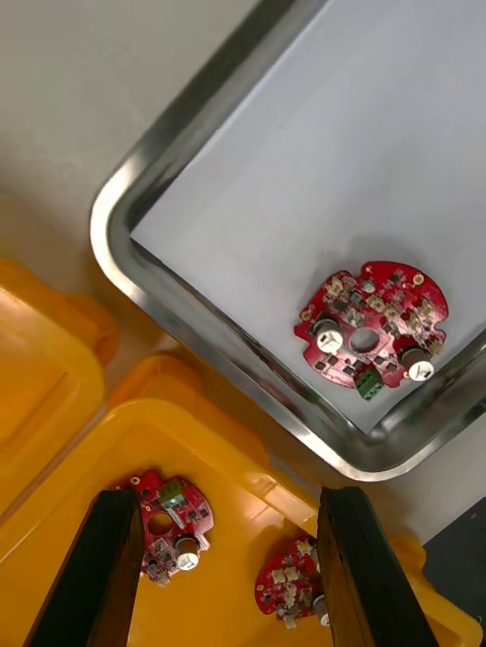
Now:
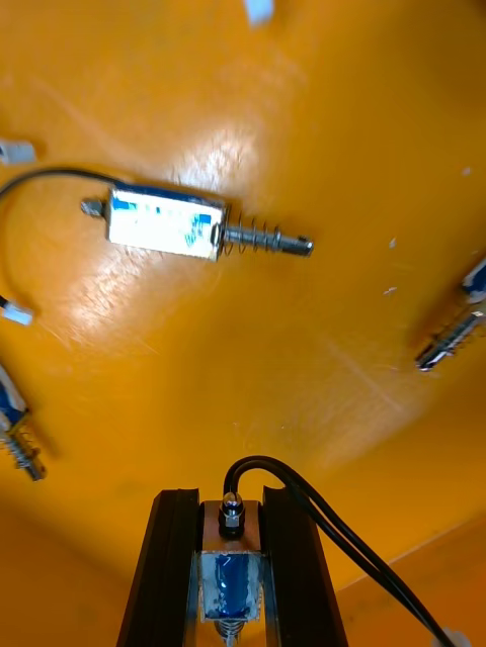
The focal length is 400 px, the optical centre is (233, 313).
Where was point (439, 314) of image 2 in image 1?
out of view
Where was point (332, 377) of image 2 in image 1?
out of view
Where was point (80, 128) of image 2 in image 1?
out of view
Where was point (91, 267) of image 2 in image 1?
out of view
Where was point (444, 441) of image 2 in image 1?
out of view
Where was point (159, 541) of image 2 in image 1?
on the gripper
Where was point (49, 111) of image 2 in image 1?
out of view
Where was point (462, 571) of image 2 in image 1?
out of view
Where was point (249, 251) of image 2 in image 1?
out of view
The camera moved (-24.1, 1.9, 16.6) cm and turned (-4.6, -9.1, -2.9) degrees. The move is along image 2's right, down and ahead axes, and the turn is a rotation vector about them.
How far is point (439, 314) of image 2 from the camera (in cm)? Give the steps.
Match in image 1: out of view, so can't triangulate
Estimated depth ≈ 11.8 cm
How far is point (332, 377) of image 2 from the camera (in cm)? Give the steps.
Match in image 1: out of view, so can't triangulate
Estimated depth ≈ 13.0 cm
